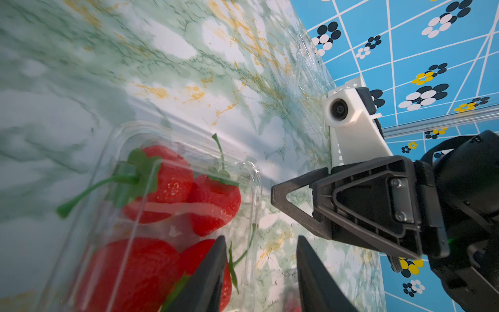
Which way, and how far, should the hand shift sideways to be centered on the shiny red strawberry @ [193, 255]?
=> About 4.3 centimeters to the left.
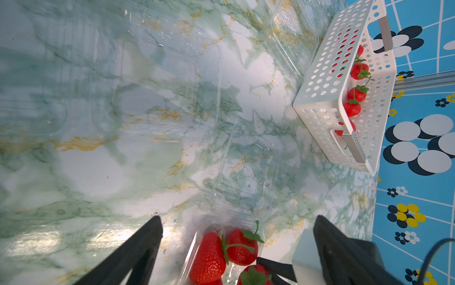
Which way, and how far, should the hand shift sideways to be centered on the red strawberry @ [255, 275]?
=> About 2.2 centimeters to the right.
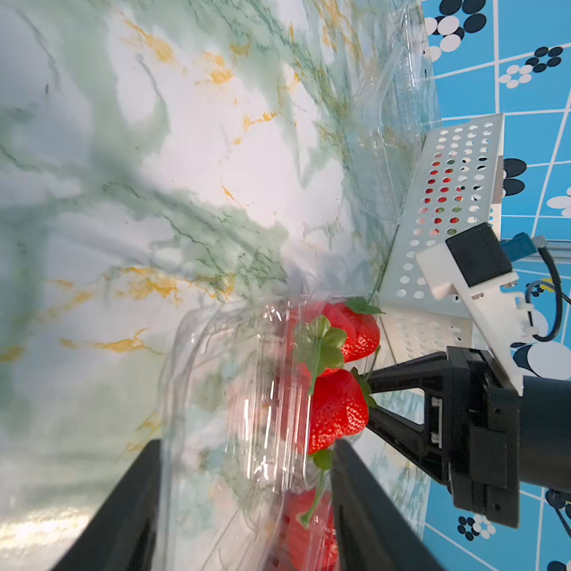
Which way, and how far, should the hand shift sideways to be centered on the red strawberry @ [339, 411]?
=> About 5.8 centimeters to the right.
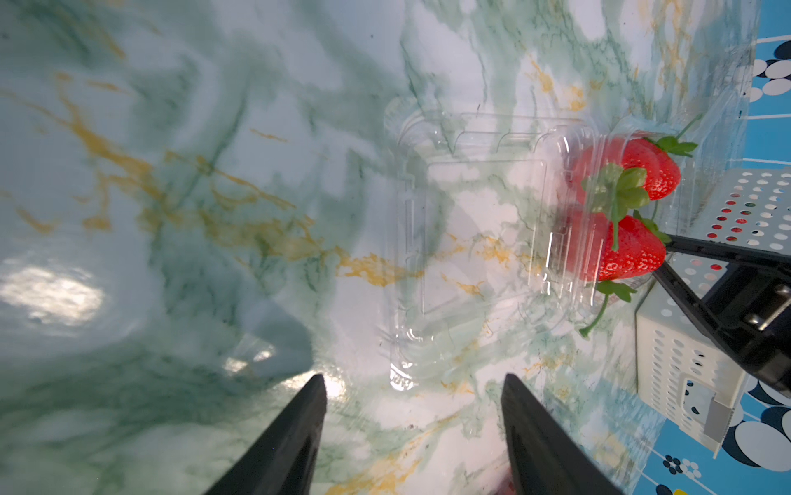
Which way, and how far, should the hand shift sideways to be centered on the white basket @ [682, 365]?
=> About 28.7 centimeters to the right.
